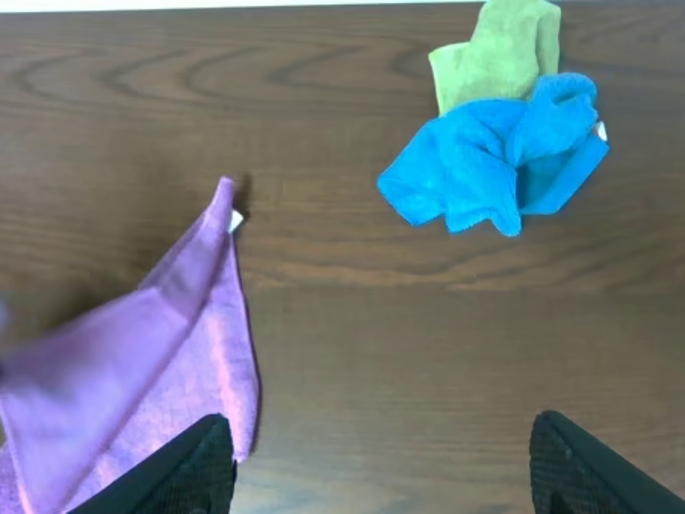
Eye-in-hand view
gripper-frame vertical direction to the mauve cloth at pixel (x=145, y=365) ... down
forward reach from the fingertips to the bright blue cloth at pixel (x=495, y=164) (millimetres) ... 356
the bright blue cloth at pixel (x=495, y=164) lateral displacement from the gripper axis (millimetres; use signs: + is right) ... +102
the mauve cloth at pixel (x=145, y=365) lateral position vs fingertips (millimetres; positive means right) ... -212
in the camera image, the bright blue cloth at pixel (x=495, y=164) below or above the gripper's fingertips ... above
